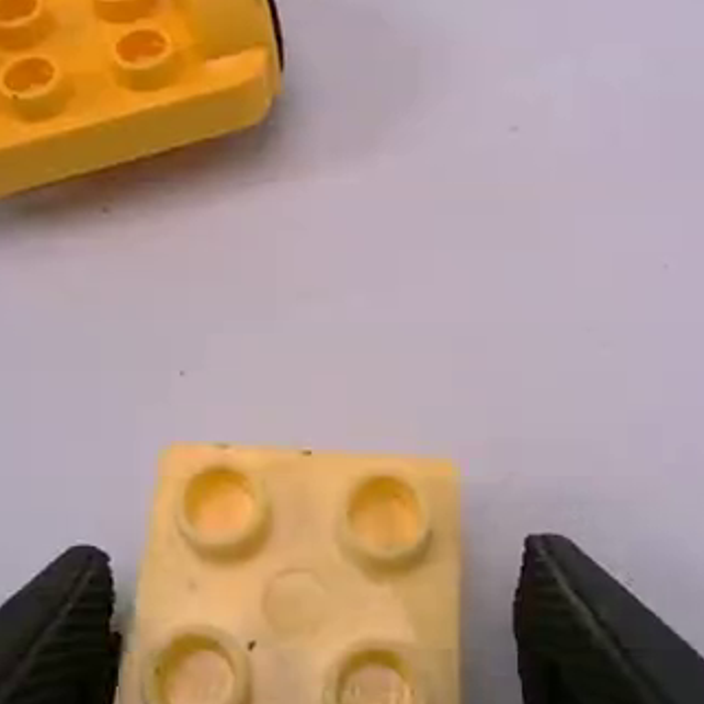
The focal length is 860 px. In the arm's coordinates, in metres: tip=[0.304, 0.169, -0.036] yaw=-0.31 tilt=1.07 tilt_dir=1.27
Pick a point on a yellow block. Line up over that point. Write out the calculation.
Yellow block: pixel (108, 40)
Spot straight below the gripper: (320, 591)
Offset right in the picture ≈ -0.031 m
Offset up in the picture ≈ 0.076 m
Picture right, in the arm's axes = (cos(yaw), sin(yaw)) = (cos(-0.31), sin(-0.31)) = (0.952, -0.305)
Picture up, in the arm's axes = (-sin(yaw), cos(yaw)) = (0.305, 0.952)
Move = offset right * picture right + offset up * picture up = -0.031 * (0.952, -0.305) + 0.076 * (0.305, 0.952) = (-0.006, 0.082) m
Target = tip + move = (0.304, 0.169) + (-0.006, 0.082) = (0.298, 0.251) m
Length of the move = sqrt((-0.006)^2 + 0.082^2) = 0.082 m
Already lined up (within 0.02 m)? 0.082 >= 0.02, so no
